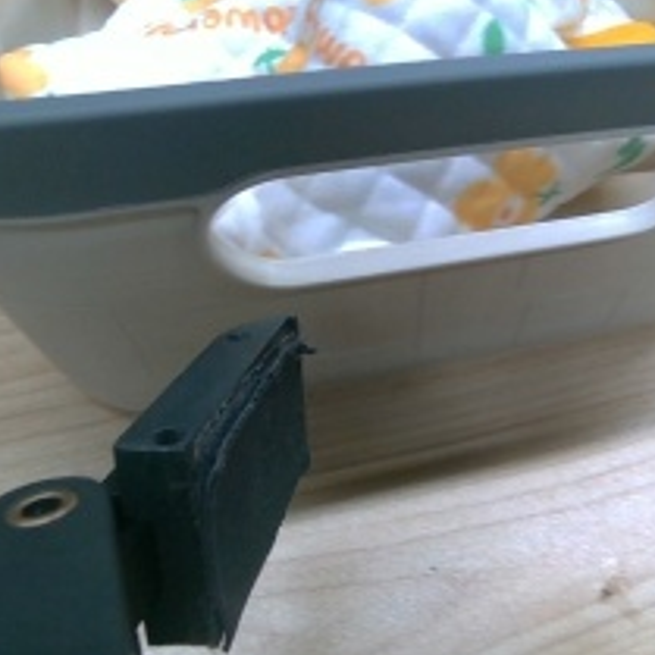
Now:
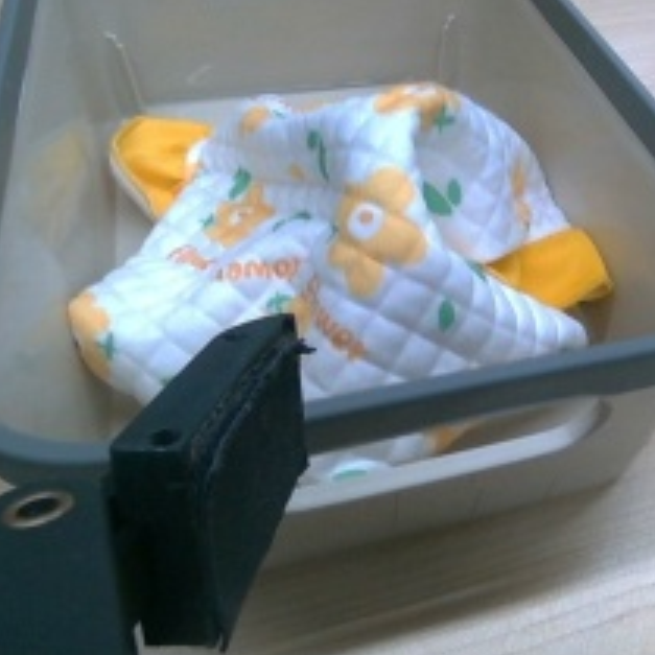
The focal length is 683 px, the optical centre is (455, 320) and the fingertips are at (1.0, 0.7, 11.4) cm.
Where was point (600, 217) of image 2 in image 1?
out of view
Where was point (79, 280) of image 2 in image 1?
[19, 43]
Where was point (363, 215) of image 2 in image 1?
out of view
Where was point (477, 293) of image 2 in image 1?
[535, 23]
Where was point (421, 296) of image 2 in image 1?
[461, 10]
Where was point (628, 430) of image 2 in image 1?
out of view
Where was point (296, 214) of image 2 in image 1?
out of view
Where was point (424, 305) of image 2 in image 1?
[464, 25]
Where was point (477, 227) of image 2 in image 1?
out of view
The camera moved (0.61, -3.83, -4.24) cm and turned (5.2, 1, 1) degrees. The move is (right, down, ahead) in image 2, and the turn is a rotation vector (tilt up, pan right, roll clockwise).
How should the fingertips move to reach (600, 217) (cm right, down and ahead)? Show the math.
In image 1: out of view, so can't triangulate
Estimated depth ≈ 24.8 cm
Right of the camera = (x − centre x) × depth / focal length = (600 − 455) × 24.8 / 683 = 5.3 cm
Down from the camera = (y − centre y) × depth / focal length = (217 − 320) × 24.8 / 683 = -3.7 cm
From the fingertips = (right, down, depth) − fingertips = (5.3, -3.7, 24.8) − (1.0, 0.7, 11.4) = (4.3, -4.4, 13.4) cm
Between the fingers? no
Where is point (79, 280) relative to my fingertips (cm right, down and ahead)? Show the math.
In image 1: (19, 43)
Lens distortion: small
Without the rotation = (19, 43) rotated by (-5.2, -1, -1) degrees = (12, 118)
Disparity in y = 118 − 280 = -162 px
Pixels from centre = 118 − 320 = -202 px
Depth = (focal length × move down − pixels from centre × move ahead) / disparity = (683 × (-3.83) − (-202) × (-4.24)) / (-162) = (-2615.89 − 856.48) / (-162) = -3472.37 / (-162) = 21.4 cm
Right of the camera = (x − centre x) × depth / focal length = (79 − 455) × 21.4 / 683 = -11.8 cm
Down from the camera = (y − centre y) × depth / focal length = (280 − 320) × 21.4 / 683 = -1.3 cm
From the fingertips = (right, down, depth) − fingertips = (-11.8, -1.3, 21.4) − (1.0, 0.7, 11.4) = (-12.8, -2.0, 10.0) cm
Between the fingers? no
